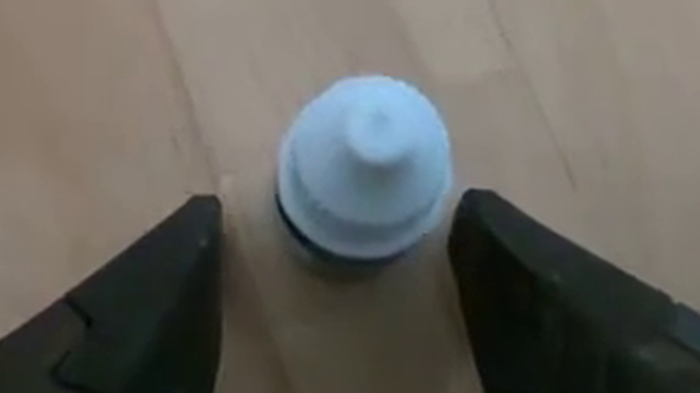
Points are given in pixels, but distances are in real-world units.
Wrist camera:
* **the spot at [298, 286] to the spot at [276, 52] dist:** 2.9 centimeters.
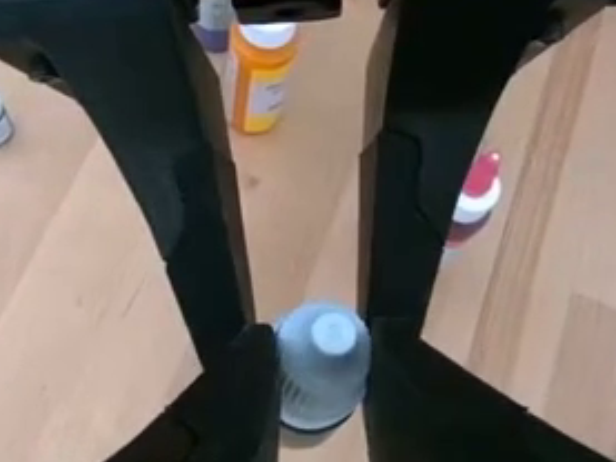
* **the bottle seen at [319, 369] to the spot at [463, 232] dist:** 24.0 centimeters.
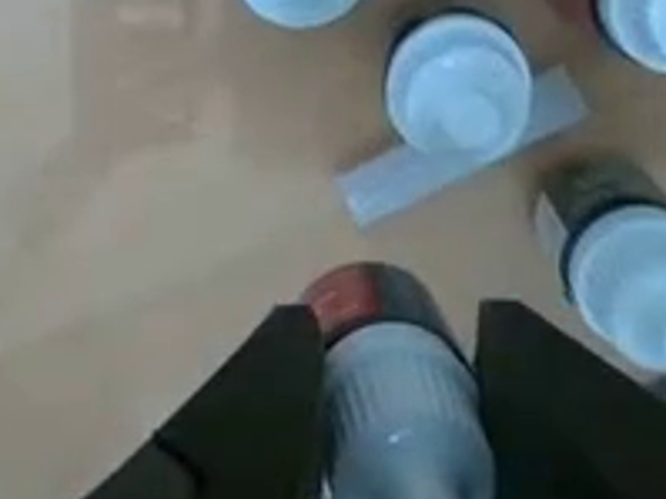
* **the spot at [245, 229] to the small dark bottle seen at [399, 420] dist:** 9.3 centimeters.
